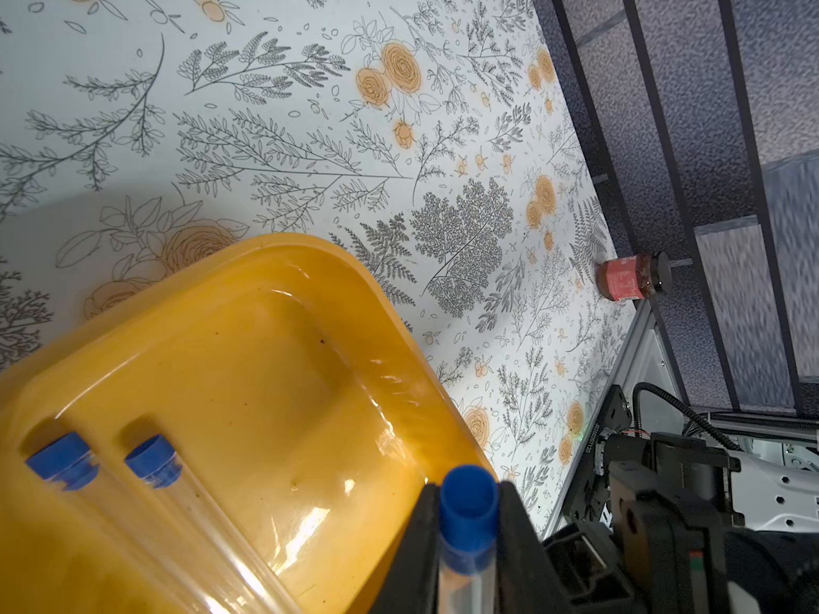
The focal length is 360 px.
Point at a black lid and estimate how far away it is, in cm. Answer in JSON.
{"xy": [659, 266], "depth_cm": 46.0}
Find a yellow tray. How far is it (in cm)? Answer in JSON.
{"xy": [263, 358], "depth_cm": 20.7}
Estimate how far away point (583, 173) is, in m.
0.52
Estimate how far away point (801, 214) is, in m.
0.47
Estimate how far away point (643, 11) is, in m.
0.45
